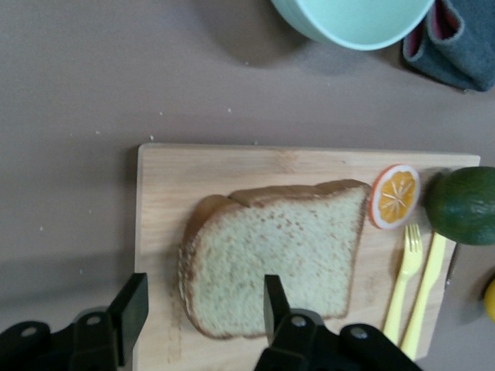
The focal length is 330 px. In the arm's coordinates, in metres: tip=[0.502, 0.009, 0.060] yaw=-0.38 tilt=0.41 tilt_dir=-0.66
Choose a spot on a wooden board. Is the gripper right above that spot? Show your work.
Wooden board: at (210, 172)
Where the gripper would land: (185, 256)
Error right in the image ≈ 0.023 m
Error up in the image ≈ 0.049 m
Image right, in the arm's axes = (cos(yaw), sin(yaw)) = (cos(-0.38), sin(-0.38)) = (0.929, -0.371)
Image up, in the arm's axes = (-sin(yaw), cos(yaw)) = (0.371, 0.929)
Move = error right × image right + error up × image up = 0.023 × (0.929, -0.371) + 0.049 × (0.371, 0.929) = (0.040, 0.037) m
Goal = tip + move = (0.502, 0.009) + (0.040, 0.037) = (0.542, 0.046) m
Distance to move = √(0.040² + 0.037²) = 0.054 m
Lined up (within 0.02 m)? 0.054 ≥ 0.02, so no
